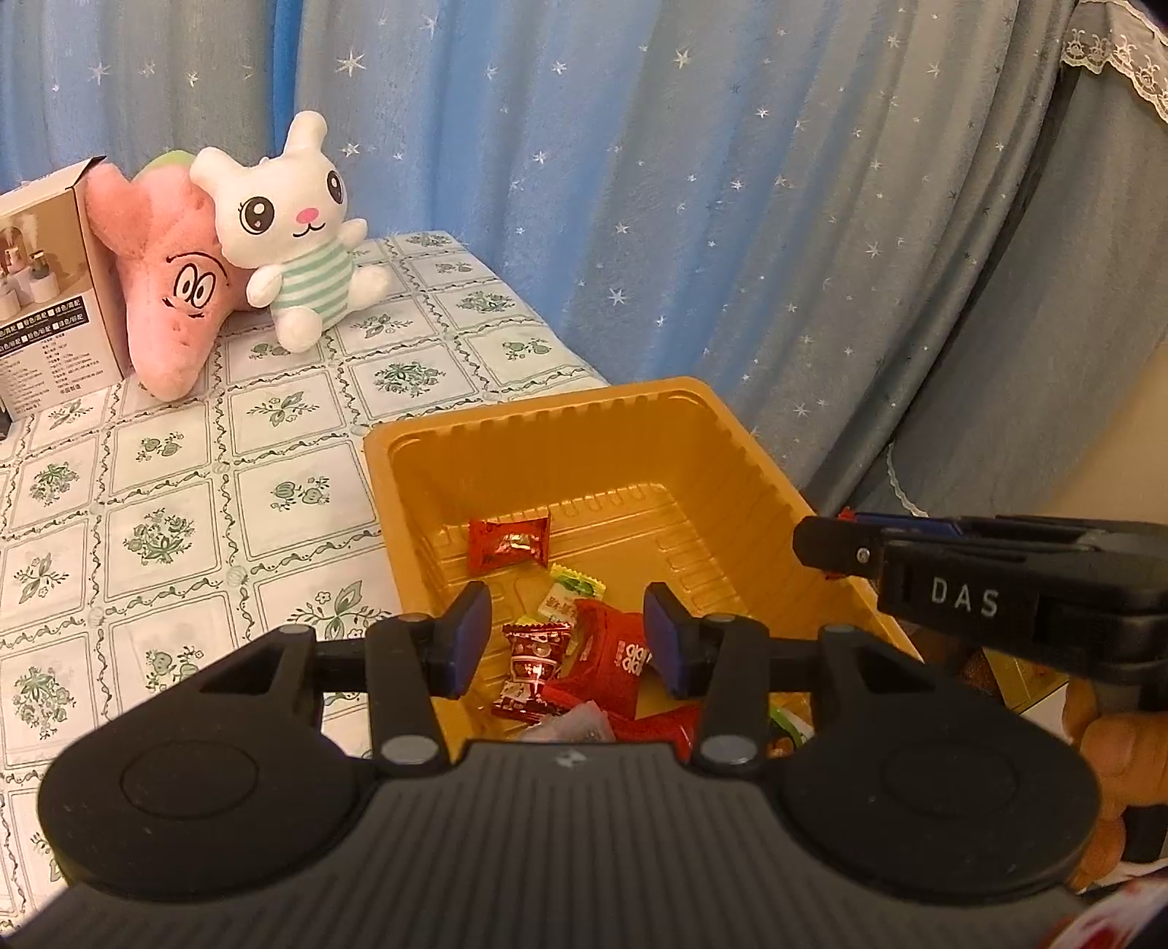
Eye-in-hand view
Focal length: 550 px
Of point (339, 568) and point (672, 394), point (339, 568) is lower.
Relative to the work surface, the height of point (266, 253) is 8.5 cm.
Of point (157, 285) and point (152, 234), point (157, 285) is lower.
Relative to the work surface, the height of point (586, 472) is 1.7 cm.
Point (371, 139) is 11.9 cm above the work surface.
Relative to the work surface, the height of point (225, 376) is 0.0 cm.
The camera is 25.5 cm above the work surface.
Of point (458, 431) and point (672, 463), point (672, 463) is lower.
